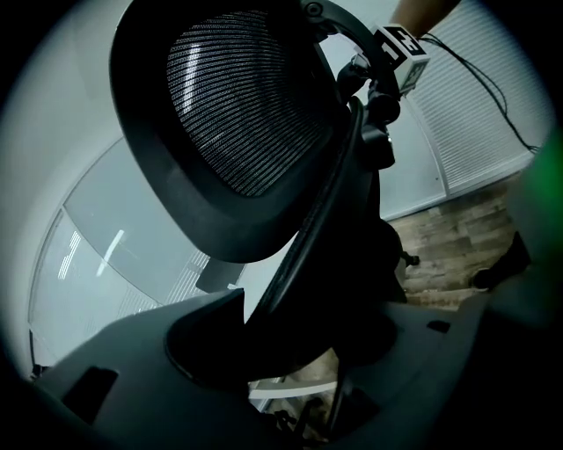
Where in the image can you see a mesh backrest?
[246, 115]

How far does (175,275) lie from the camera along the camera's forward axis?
73.6 cm

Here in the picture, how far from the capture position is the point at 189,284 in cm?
76.4

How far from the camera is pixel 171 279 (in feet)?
2.34

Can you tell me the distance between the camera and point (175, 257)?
30.49 inches

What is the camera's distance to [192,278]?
78.7cm

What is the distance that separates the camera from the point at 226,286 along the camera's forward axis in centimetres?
84.9

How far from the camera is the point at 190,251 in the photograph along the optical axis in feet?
2.77

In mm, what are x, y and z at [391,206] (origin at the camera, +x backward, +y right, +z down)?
(-912, 902, -156)

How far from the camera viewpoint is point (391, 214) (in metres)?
0.97

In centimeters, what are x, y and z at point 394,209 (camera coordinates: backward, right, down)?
(-92.3, 95.3, -13.0)
